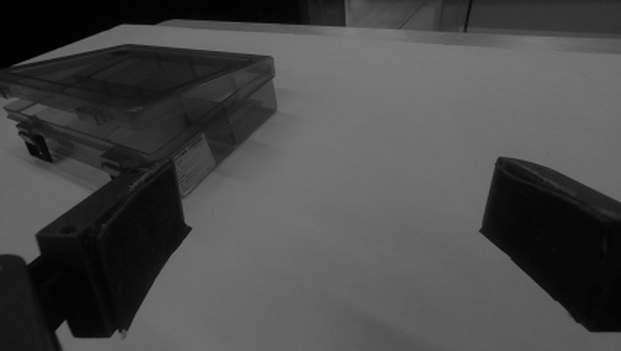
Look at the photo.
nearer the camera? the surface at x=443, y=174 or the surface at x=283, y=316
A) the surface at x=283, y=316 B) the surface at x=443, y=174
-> A) the surface at x=283, y=316
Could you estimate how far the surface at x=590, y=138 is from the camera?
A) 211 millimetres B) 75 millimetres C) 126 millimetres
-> A) 211 millimetres
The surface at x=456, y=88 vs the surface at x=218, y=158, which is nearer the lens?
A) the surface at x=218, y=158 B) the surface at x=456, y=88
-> A) the surface at x=218, y=158
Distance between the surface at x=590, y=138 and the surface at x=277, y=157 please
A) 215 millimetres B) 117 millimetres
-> A) 215 millimetres
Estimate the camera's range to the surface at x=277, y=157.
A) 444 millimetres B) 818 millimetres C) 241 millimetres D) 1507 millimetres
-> C) 241 millimetres
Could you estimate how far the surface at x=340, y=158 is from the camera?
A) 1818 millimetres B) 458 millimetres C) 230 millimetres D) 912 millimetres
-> C) 230 millimetres
